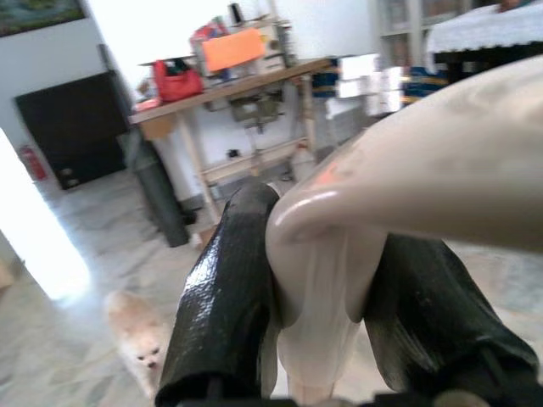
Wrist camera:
d_depth(point (x=519, y=44), point (x=120, y=335)) ... 176 mm
d_depth(point (x=538, y=279), point (x=451, y=114)) ... 982 mm
depth at point (x=500, y=351) ... 67 mm
estimated 3D distance, point (x=352, y=170) to point (x=538, y=279) ... 1295 mm
Distance (point (x=451, y=114), point (x=519, y=44)) ... 1438 mm
point (x=352, y=170) observed depth ... 68 mm
